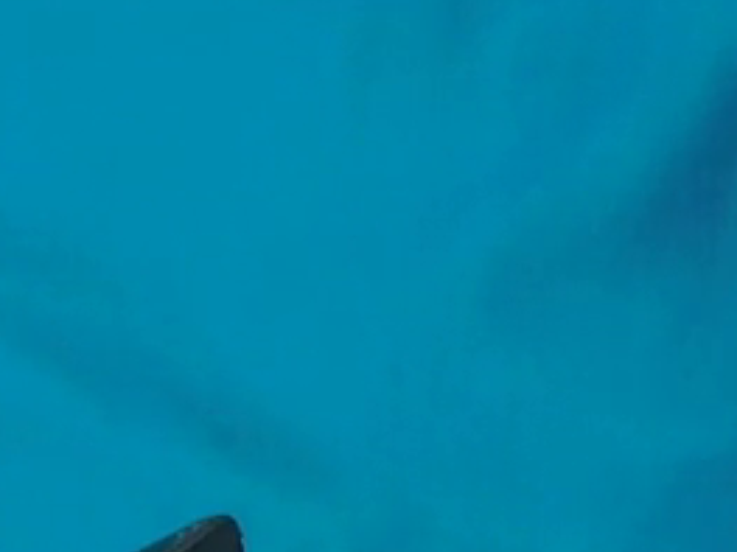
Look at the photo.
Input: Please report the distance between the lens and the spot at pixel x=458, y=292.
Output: around 26.0cm
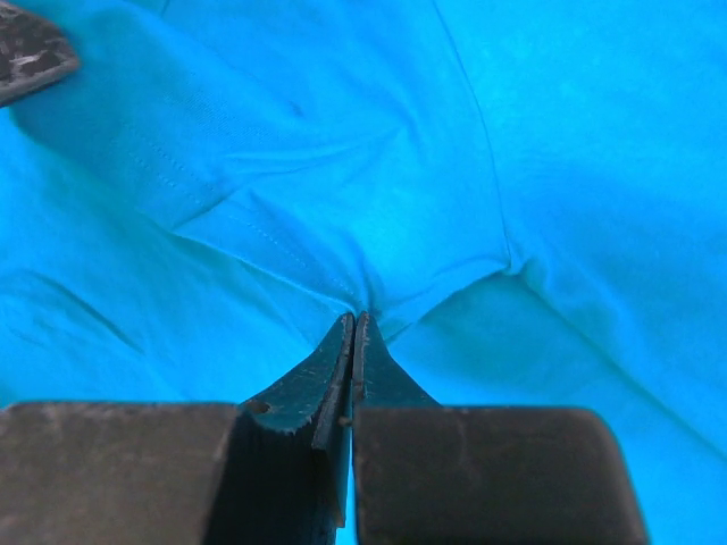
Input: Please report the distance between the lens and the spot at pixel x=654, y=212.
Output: around 15.6cm
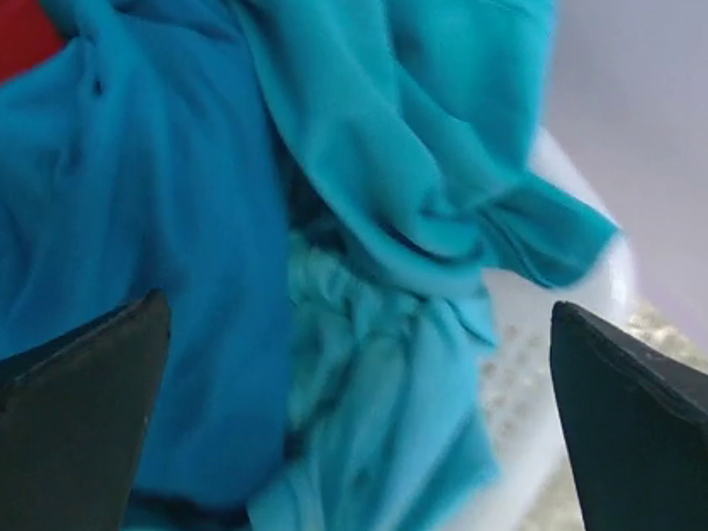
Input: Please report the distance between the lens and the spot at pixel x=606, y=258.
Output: around 27.8cm
